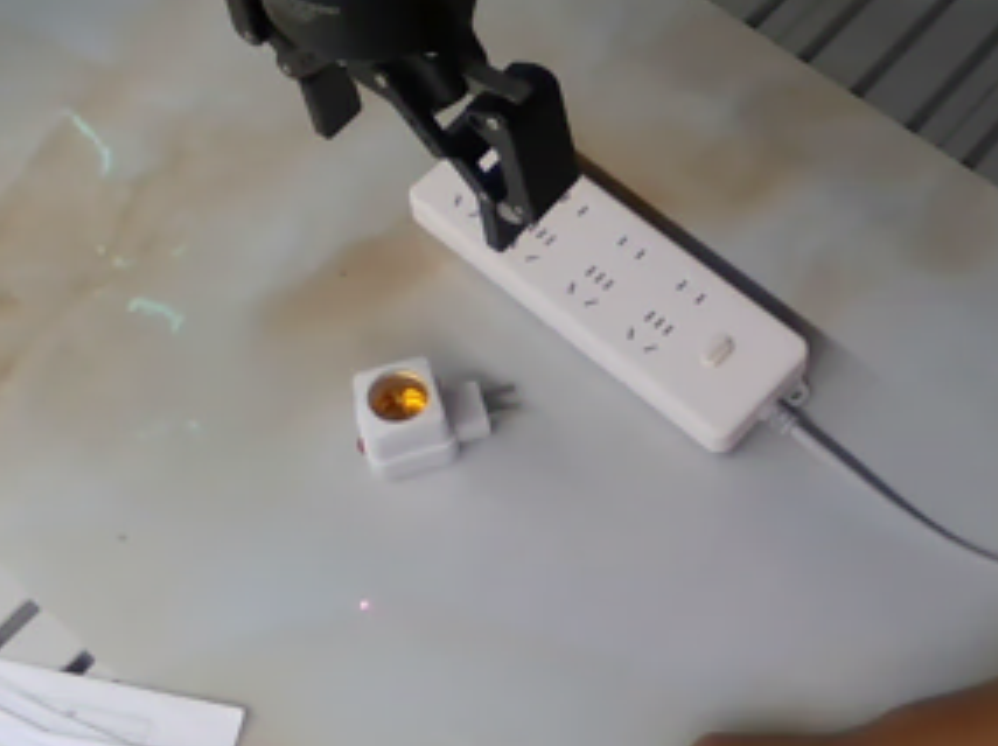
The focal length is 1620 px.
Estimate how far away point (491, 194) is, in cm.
58.8
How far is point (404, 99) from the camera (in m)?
0.56
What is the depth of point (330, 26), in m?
0.52
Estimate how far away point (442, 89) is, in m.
0.55
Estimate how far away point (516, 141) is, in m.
0.55
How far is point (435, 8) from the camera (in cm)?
52.7
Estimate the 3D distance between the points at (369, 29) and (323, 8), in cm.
1.6
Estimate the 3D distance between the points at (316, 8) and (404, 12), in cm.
2.7
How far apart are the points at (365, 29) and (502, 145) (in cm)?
6.1
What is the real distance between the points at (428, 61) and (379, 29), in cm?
2.8
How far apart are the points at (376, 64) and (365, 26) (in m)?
0.04
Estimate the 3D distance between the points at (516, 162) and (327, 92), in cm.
12.6
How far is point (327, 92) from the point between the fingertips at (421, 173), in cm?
4.8
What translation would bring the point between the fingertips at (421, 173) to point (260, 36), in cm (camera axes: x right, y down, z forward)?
-5.6, -4.9, -3.0
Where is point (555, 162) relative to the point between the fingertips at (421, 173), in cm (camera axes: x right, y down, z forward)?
6.0, 0.2, -6.5
